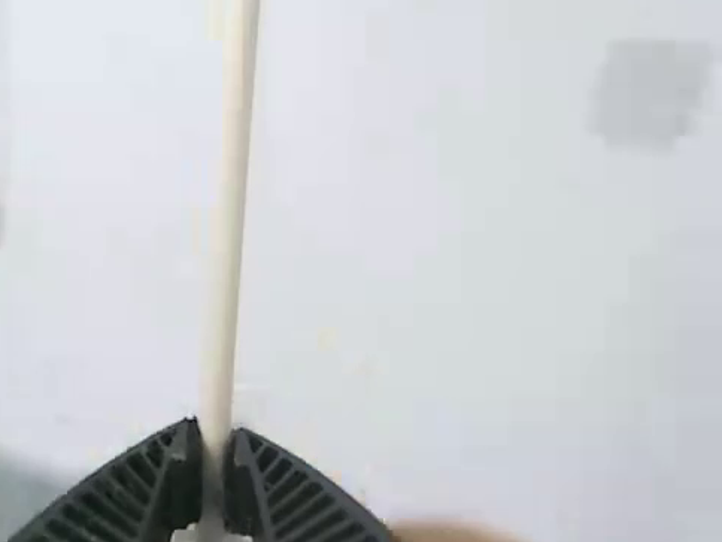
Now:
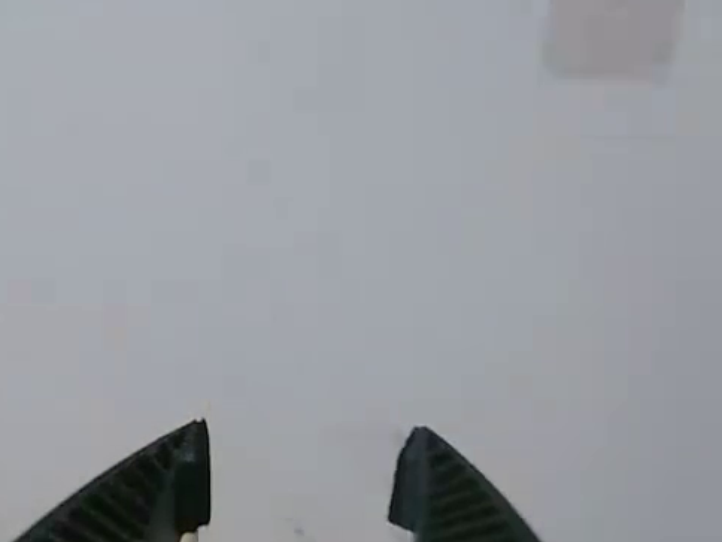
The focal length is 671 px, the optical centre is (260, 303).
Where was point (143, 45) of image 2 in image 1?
[263, 83]
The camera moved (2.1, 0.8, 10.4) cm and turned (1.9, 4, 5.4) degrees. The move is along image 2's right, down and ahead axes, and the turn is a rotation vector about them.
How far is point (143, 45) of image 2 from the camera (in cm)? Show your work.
Same point in image 1: (263, 83)
Lens distortion: small
Corrected for the turn = (263, 83) rotated by (-1.9, -4, -5.4) degrees = (197, 110)
Disparity in y = 110 − 45 = 65 px
Pixels from centre = 110 − 303 = -193 px
Depth = (focal length × move down − pixels from centre × move ahead) / disparity = (671 × 0.8 − (-193) × 10.4) / 65 = (536.8 − (-2007.2)) / 65 = 2544 / 65 = 39.1 cm
